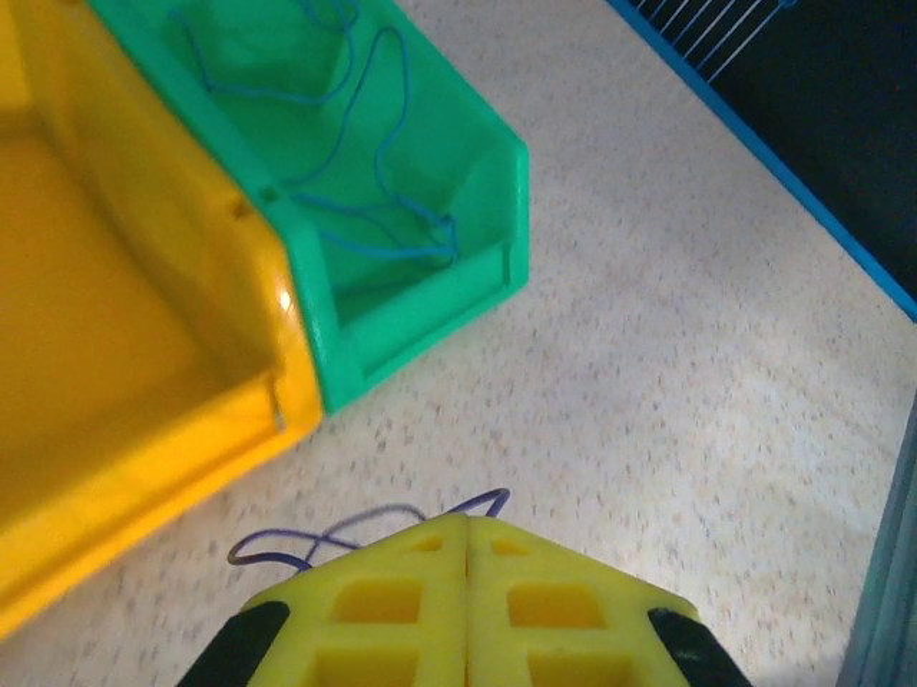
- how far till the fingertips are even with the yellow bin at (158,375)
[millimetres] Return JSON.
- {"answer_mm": 103}
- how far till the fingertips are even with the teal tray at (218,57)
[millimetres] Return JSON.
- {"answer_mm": 216}
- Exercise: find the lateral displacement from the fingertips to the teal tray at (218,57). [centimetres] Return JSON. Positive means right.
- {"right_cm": -11.6}
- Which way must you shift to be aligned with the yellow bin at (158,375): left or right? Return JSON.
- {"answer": "left"}
